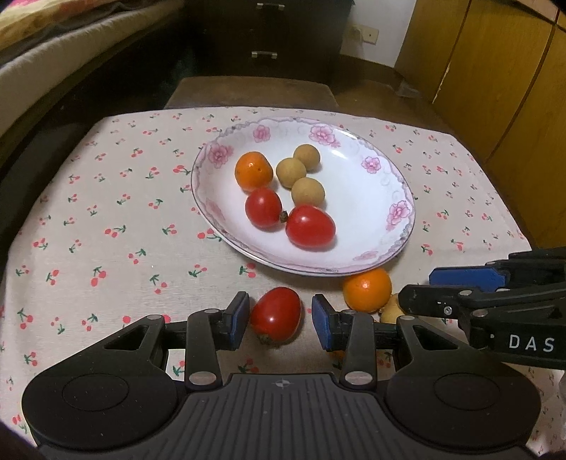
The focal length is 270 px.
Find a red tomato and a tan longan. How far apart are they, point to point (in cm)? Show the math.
Red tomato: at (276, 317), depth ≈ 14.7 cm
Tan longan: at (289, 170), depth ≈ 21.8 cm
Offset in the image plane ≈ 10.3 cm
Depth offset = 21.8 - 14.7 = 7.1 cm
Total distance = √(offset in the image plane² + depth offset²) = √(10.3² + 7.1²) = 12.5 cm
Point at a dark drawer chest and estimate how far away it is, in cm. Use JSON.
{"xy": [283, 39], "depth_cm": 75.1}
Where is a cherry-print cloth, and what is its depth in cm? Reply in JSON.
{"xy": [115, 245], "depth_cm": 17.9}
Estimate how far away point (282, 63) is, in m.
0.834
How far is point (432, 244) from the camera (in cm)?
22.7
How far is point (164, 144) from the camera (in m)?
0.264
